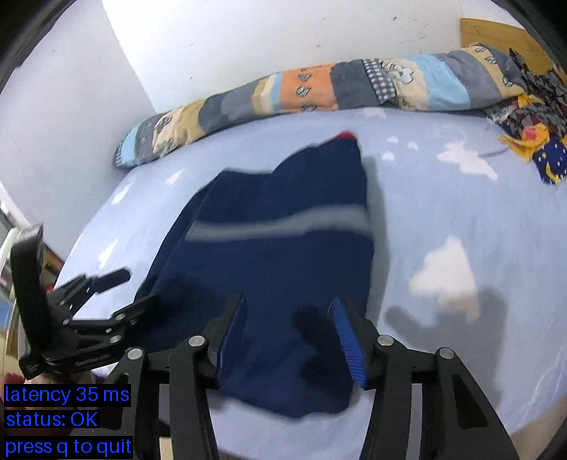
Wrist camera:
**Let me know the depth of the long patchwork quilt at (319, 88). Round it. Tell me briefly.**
47 cm or so.

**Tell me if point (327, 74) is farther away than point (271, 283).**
Yes

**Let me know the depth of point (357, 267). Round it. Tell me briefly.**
20 cm or so.

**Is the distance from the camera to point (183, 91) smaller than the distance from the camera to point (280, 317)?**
No

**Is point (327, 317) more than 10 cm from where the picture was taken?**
Yes

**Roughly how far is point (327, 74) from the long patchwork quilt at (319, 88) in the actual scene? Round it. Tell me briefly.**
About 6 cm apart.

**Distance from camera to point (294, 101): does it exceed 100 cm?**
No

